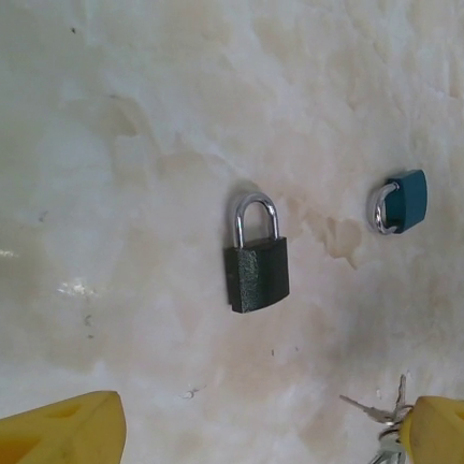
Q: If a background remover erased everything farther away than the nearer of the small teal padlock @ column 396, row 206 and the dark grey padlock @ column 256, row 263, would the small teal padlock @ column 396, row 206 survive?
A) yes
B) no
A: B
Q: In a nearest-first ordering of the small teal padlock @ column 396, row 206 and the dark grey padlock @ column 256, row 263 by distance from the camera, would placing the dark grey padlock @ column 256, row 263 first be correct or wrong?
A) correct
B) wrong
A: A
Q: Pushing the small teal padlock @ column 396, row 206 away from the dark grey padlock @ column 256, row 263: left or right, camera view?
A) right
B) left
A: A
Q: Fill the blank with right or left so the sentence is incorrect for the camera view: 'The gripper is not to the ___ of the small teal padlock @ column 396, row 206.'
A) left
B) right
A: A
